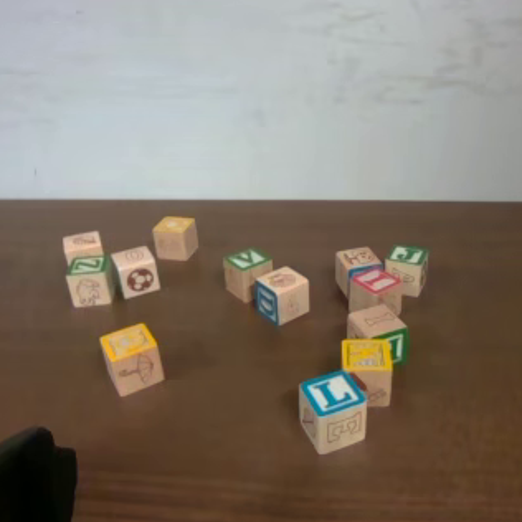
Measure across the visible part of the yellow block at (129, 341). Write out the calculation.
Actual size ≈ 2.9 cm
Edges: (105, 350), (150, 335)
Apparent size = √((150 − 105)² + (350 − 335)²) = 47 px
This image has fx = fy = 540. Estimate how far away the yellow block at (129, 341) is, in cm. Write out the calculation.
Distance = focal length × actual size ÷ apparent size = 540 × 2.9 ÷ 47 = 33.3 cm
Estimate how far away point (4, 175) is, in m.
0.621
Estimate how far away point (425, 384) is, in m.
0.351
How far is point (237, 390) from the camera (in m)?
0.348
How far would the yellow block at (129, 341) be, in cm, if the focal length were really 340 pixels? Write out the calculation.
Distance = focal length × actual size ÷ apparent size = 340 × 2.9 ÷ 47 = 21.0 cm
